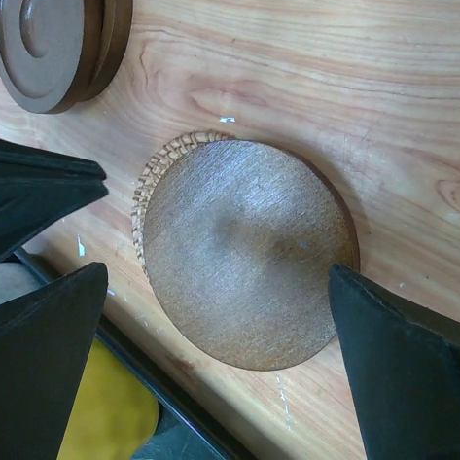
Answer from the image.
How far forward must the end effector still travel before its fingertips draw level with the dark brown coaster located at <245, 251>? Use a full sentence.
The along-axis distance from the fingertips to the dark brown coaster located at <245, 251> works out to 2.0 centimeters.
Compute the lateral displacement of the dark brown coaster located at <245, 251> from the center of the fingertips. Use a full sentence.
Seen from the wrist camera, the dark brown coaster located at <245, 251> is offset from the fingertips by 1.2 centimeters to the right.
